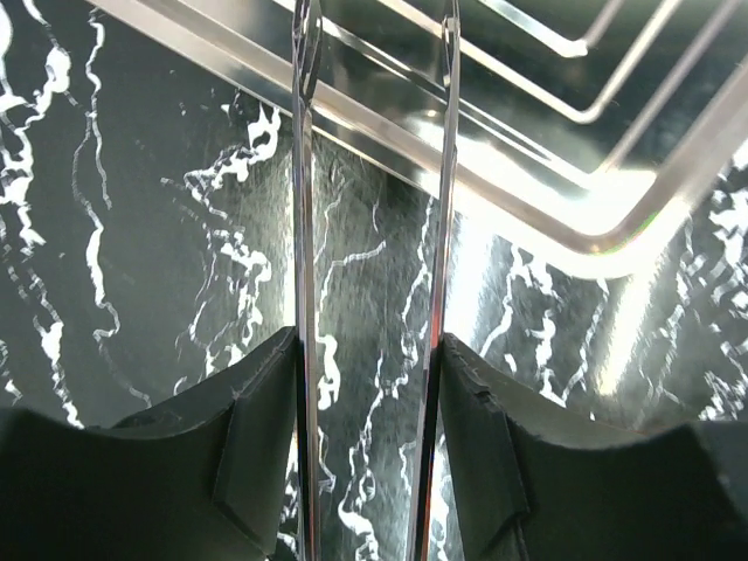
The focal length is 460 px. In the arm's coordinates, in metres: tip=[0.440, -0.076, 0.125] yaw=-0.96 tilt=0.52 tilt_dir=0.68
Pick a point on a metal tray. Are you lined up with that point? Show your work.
Metal tray: at (603, 108)
Where the gripper would land: (379, 252)
Error right in the image ≈ 0.107 m
Error up in the image ≈ 0.076 m
Image right, in the arm's axes = (cos(yaw), sin(yaw)) = (cos(-0.96), sin(-0.96)) = (0.574, -0.819)
Image up, in the arm's axes = (-sin(yaw), cos(yaw)) = (0.819, 0.574)
Move = error right * image right + error up * image up = 0.107 * (0.574, -0.819) + 0.076 * (0.819, 0.574) = (0.124, -0.044) m
New position = tip + move = (0.440, -0.076) + (0.124, -0.044) = (0.564, -0.120) m
Distance to move = sqrt(0.124^2 + (-0.044)^2) = 0.132 m
Lined up (within 0.02 m)? 0.132 >= 0.02, so no
